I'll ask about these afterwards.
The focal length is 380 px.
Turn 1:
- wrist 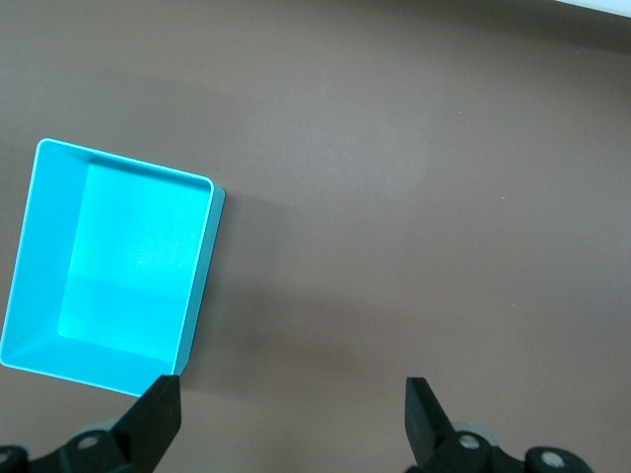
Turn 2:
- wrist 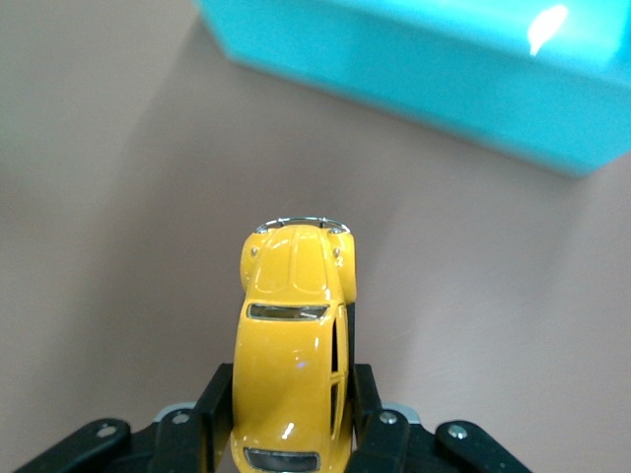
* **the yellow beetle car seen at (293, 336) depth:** 0.124m.
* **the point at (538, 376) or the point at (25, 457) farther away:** The point at (25, 457).
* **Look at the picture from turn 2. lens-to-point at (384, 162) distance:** 0.264m.
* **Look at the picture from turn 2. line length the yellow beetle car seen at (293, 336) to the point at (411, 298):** 0.131m.
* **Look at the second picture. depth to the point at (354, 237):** 0.253m.
